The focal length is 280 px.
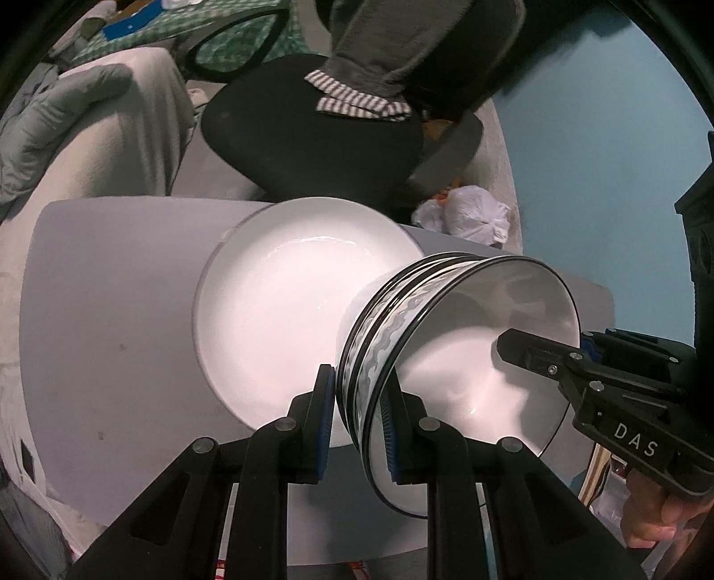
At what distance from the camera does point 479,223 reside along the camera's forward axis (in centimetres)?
68.3

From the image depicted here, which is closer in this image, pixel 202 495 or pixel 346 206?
pixel 202 495

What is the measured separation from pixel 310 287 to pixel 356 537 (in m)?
0.265

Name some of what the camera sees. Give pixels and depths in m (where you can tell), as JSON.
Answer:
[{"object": "tabletop", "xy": [111, 335]}, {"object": "bowls", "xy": [446, 356], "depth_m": 0.139}, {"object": "plate", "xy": [276, 312]}]

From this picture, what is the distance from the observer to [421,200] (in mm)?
365

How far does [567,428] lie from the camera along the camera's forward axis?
1.012ft

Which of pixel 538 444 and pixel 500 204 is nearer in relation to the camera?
pixel 538 444

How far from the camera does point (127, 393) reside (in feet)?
0.556

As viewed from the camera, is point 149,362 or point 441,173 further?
point 441,173

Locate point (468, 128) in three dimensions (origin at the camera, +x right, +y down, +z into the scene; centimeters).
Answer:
(19.7, -30.3, 37.6)

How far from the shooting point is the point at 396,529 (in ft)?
0.737

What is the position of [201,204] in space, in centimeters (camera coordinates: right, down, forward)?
(-13.6, -8.7, 20.4)

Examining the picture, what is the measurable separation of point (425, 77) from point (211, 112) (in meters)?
0.475

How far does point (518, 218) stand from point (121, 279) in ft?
2.856

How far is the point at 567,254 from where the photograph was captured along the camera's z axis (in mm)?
506

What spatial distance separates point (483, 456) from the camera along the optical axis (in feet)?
0.201

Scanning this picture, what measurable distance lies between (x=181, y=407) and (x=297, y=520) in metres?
0.154

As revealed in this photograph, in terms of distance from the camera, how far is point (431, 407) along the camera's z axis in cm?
13.7
